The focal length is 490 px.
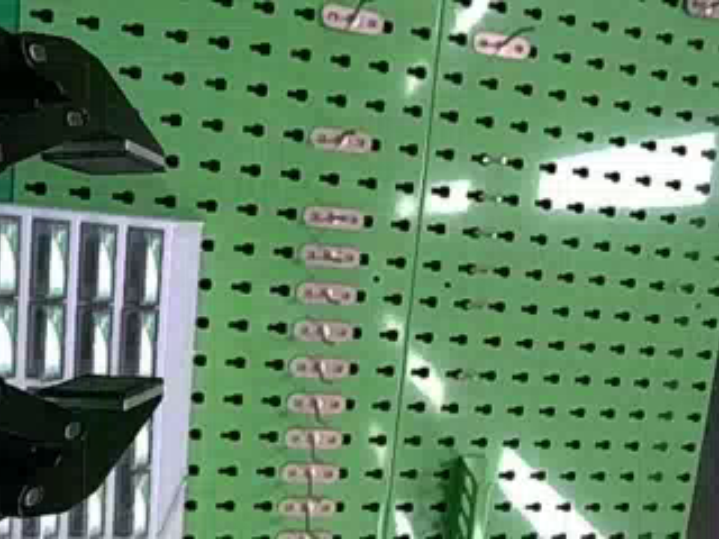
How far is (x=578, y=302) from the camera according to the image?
68.8 centimetres

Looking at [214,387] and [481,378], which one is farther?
[481,378]

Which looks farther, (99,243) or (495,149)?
(495,149)

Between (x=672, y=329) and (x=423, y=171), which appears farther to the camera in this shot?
(x=672, y=329)

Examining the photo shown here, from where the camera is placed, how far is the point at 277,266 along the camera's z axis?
62.6 cm

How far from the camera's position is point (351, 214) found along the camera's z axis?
631 mm

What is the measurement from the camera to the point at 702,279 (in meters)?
0.712

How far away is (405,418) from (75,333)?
421 mm

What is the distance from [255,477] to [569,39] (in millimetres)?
727

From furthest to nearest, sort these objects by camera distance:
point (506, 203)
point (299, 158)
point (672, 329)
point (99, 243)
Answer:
point (672, 329) → point (506, 203) → point (299, 158) → point (99, 243)

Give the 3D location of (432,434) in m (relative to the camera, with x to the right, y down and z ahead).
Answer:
(0.103, 0.233, 0.678)

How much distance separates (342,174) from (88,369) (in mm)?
360

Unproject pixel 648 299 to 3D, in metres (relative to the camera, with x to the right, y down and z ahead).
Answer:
(0.426, 0.045, 0.703)

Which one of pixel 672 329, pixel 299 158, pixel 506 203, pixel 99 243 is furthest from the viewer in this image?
pixel 672 329

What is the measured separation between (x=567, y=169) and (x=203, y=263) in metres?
0.504

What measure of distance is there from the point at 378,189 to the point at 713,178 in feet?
1.635

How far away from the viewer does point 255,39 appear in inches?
23.41

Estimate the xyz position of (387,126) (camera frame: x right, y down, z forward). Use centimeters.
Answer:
(3.7, -18.4, 62.7)

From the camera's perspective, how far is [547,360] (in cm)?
69.1

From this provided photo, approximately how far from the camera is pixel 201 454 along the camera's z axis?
63.6cm

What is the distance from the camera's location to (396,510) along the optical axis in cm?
68.2

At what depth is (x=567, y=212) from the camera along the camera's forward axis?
2.203 ft

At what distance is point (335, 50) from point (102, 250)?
36.7 cm
